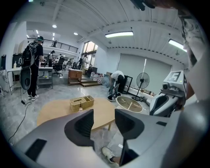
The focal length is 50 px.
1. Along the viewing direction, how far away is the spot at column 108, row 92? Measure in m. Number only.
2.650
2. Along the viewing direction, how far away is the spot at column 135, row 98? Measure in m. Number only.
2.632
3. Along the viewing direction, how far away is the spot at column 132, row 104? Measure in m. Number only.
1.195
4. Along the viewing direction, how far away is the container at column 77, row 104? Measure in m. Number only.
0.524
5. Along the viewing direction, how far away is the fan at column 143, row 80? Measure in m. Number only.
2.287
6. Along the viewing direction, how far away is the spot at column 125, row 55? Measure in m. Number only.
3.362
